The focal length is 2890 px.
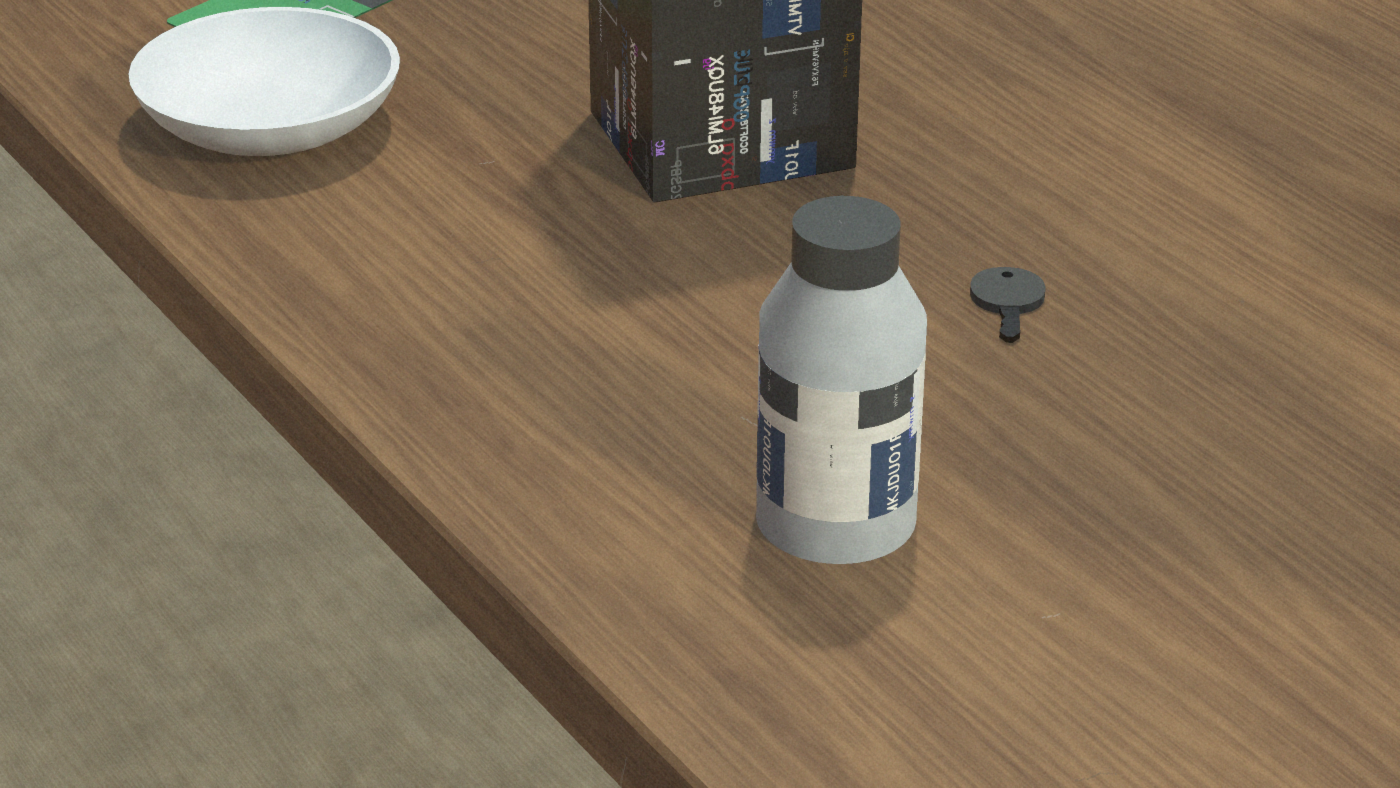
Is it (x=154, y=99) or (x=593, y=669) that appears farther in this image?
(x=154, y=99)

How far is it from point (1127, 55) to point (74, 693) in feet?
3.23

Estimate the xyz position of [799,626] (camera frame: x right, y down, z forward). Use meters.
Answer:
(0.028, 0.065, 0.811)

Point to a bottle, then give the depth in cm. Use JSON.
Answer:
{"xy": [840, 388], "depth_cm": 80.2}

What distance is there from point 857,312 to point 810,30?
0.733 ft

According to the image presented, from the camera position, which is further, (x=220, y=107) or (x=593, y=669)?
(x=220, y=107)

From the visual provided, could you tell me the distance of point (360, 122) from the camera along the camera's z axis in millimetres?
1030

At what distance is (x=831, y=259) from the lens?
790 mm

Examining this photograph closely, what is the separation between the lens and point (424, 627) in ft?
6.25

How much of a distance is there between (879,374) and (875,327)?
1.4 centimetres

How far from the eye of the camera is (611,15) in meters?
1.02

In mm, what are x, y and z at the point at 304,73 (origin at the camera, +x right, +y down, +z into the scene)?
(-148, -120, 1080)

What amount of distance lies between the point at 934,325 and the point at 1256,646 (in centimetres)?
18.5

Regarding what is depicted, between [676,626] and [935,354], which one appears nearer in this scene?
[676,626]

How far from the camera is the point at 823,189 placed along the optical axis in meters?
1.02

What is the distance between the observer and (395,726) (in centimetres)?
182.2

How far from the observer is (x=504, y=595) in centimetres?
82.5

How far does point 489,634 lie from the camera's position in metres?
0.84
